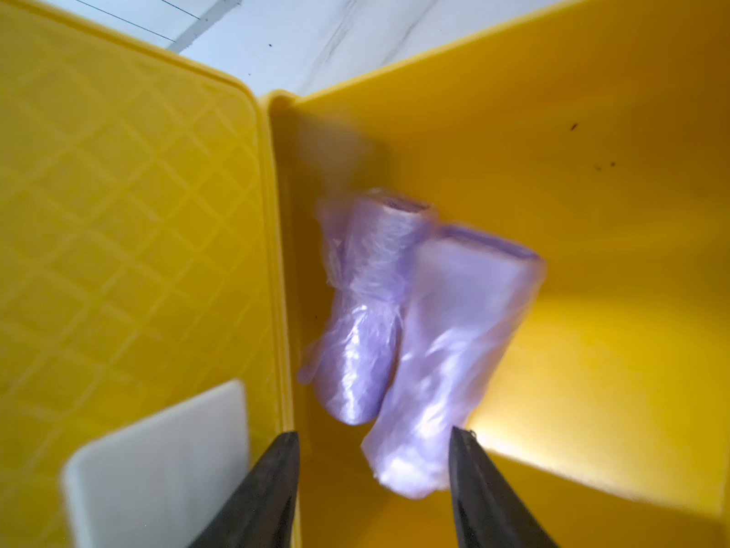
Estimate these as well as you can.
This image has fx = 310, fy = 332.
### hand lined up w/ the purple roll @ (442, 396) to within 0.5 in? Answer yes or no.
no

